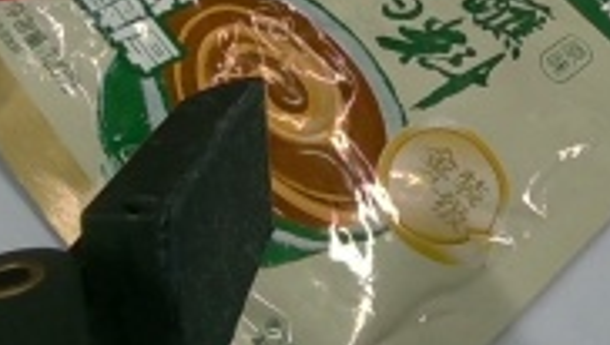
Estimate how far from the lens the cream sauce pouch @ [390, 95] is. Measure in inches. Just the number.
6.1

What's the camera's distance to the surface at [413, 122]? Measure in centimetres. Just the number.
15.3

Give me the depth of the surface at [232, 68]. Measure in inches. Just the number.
6.1

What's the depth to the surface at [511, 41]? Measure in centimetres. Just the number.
16.9

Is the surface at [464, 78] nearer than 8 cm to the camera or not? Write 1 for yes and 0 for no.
0

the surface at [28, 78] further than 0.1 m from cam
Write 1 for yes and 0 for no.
1

